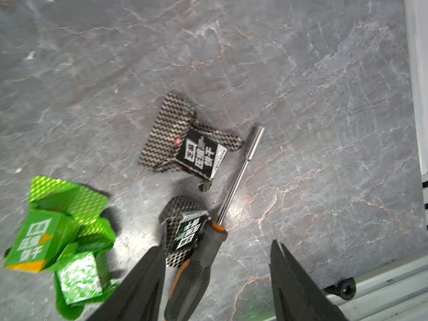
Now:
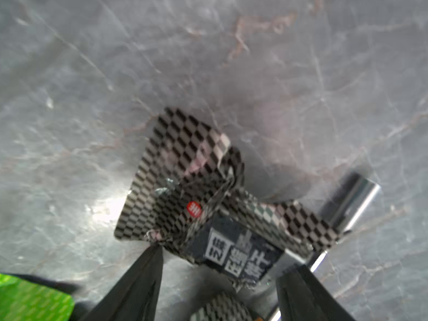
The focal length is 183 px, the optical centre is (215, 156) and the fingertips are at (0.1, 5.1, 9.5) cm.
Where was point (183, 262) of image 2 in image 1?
[170, 179]
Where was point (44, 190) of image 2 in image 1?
[105, 131]
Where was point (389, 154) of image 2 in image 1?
[269, 117]
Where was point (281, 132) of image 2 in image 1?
[215, 104]
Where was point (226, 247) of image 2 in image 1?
[194, 148]
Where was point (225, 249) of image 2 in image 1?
[194, 150]
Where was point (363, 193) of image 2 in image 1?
[257, 133]
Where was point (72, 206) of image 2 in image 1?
[116, 140]
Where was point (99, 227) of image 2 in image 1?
[128, 153]
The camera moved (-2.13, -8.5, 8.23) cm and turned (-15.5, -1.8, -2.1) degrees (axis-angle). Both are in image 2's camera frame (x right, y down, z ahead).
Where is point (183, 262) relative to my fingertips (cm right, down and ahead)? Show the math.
Same point in image 1: (170, 179)
Lens distortion: small
With the camera's turn undone = (170, 179) rotated by (15.5, 1.8, 2.1) degrees = (176, 128)
Parallax in y = 128 - 262 = -134 px
Pixels from centre = 128 - 156 = -28 px
Depth = (focal length * move down - pixels from centre * move ahead) / parallax = (183 * (-8.5) - (-28) * 8.23) / (-134) = (-1555.5 - (-230.44)) / (-134) = -1325.06 / (-134) = 9.9 cm
Right of the camera: about -1.7 cm
Down from the camera: about 5.4 cm
Offset = (right, down, depth) - fingertips = (-1.7, 5.4, 9.9) - (0.1, 5.1, 9.5) = (-1.8, 0.3, 0.4) cm
Between the fingers? yes
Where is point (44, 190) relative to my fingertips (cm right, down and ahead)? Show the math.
Same point in image 1: (105, 131)
Lens distortion: small
With the camera's turn undone = (105, 131) rotated by (15.5, 1.8, 2.1) degrees = (106, 74)
Parallax in y = 74 - 190 = -116 px
Pixels from centre = 74 - 156 = -82 px
Depth = (focal length * move down - pixels from centre * move ahead) / parallax = (183 * (-8.5) - (-82) * 8.23) / (-116) = (-1555.5 - (-674.86)) / (-116) = -880.64 / (-116) = 7.6 cm
Right of the camera = (x - centre x) * depth / focal length = (44 - 215) * 7.6 / 183 = -7.1 cm
Down from the camera = (y - centre y) * depth / focal length = (190 - 156) * 7.6 / 183 = 1.4 cm
Offset = (right, down, depth) - fingertips = (-7.1, 1.4, 7.6) - (0.1, 5.1, 9.5) = (-7.2, -3.7, -1.9) cm
Between the fingers? no
